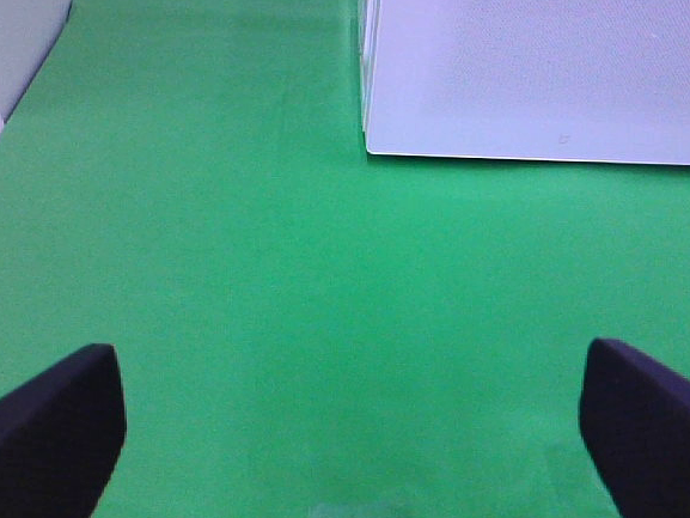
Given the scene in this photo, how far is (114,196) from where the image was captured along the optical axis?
50.5 centimetres

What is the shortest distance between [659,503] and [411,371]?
11.89 inches

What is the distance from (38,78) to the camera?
61.4cm

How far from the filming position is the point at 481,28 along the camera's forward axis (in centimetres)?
41.4

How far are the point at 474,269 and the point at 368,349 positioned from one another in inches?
4.23

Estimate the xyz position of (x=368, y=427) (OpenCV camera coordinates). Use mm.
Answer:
(15, 105, 373)

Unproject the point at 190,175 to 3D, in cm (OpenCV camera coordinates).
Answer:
(-13.6, -7.4, 52.1)

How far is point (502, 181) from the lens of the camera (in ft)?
1.677

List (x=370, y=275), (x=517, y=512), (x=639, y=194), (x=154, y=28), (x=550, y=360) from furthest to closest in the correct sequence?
(x=154, y=28) > (x=639, y=194) > (x=370, y=275) > (x=550, y=360) > (x=517, y=512)

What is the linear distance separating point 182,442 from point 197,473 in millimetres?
22

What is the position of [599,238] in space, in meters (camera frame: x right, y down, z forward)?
(0.203, -0.016, 0.469)

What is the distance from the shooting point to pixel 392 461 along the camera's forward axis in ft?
1.182

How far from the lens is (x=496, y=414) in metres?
0.378

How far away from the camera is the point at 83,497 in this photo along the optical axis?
0.350 ft

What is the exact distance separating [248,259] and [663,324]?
12.05 inches

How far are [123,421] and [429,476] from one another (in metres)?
0.267

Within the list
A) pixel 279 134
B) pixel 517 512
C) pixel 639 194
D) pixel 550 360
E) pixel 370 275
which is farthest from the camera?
pixel 279 134

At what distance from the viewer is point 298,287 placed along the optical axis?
1.451 ft

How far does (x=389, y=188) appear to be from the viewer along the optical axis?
1.665 ft

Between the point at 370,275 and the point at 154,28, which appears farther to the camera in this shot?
the point at 154,28

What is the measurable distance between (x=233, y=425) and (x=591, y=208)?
331mm

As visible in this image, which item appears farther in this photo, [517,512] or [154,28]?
[154,28]

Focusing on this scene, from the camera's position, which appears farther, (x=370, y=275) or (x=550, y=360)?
(x=370, y=275)
